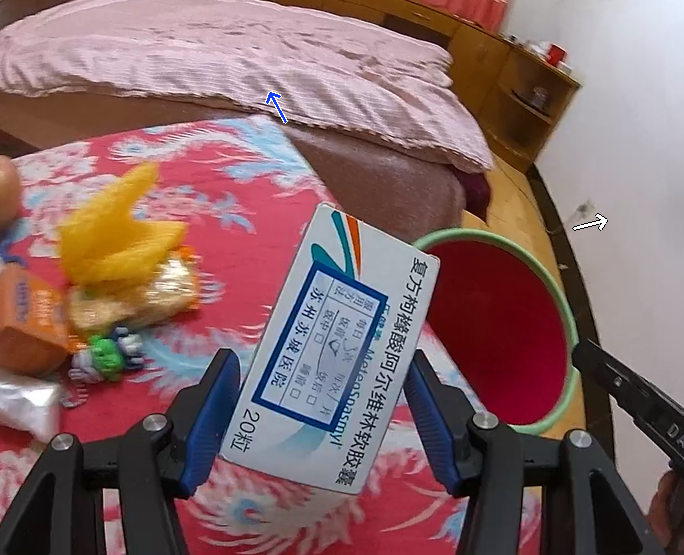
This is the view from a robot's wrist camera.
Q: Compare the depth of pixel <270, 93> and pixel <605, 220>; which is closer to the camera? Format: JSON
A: {"answer": "pixel <270, 93>"}
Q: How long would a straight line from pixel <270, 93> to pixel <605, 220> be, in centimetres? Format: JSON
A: {"answer_cm": 146.6}
